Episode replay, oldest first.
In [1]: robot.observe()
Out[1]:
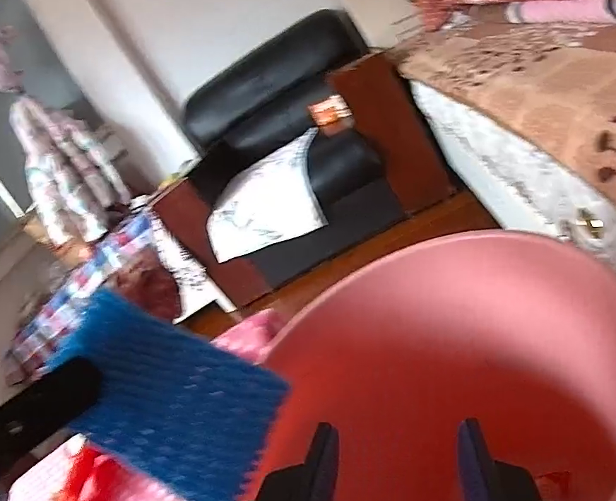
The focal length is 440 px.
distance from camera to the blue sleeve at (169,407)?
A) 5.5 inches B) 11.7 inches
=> A
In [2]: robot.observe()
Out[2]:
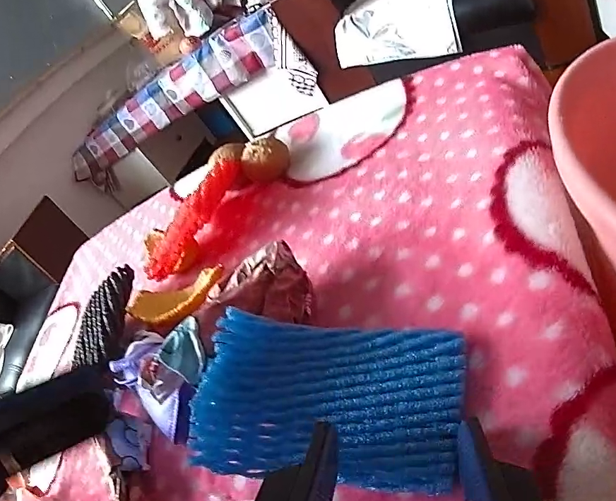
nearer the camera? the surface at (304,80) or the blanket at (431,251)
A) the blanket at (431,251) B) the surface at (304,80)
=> A
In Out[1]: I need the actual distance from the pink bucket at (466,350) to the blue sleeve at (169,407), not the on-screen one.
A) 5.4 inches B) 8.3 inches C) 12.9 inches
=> B
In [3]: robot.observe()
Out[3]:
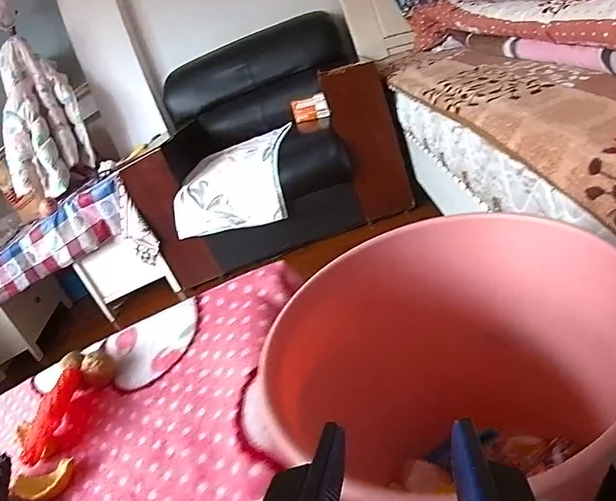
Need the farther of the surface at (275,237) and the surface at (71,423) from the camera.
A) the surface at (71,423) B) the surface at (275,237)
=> B
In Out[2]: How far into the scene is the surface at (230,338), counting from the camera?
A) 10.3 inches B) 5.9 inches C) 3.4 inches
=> B
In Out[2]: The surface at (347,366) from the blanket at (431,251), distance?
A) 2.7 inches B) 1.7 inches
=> A
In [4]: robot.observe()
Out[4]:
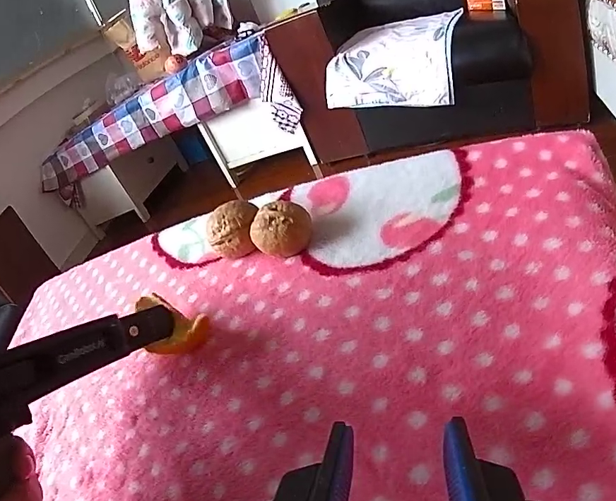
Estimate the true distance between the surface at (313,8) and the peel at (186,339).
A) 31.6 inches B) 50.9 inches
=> B
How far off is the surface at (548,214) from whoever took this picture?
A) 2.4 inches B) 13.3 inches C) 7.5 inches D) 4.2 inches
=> C
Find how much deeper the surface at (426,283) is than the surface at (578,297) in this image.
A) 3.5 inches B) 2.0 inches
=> B
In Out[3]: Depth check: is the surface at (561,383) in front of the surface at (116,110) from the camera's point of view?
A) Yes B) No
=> A
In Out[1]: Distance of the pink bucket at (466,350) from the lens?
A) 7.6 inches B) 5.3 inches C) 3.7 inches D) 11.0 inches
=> D
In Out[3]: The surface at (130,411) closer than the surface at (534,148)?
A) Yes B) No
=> A
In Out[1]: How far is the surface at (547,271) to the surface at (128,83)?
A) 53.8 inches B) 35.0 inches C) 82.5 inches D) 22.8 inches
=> C
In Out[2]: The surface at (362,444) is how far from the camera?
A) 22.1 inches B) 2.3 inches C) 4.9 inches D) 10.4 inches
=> C
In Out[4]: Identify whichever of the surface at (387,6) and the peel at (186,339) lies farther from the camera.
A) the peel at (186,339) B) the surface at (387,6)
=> B
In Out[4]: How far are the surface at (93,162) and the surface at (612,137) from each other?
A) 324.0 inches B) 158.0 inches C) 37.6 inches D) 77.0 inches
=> D
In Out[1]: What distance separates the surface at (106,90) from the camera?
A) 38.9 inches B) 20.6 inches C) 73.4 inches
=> C
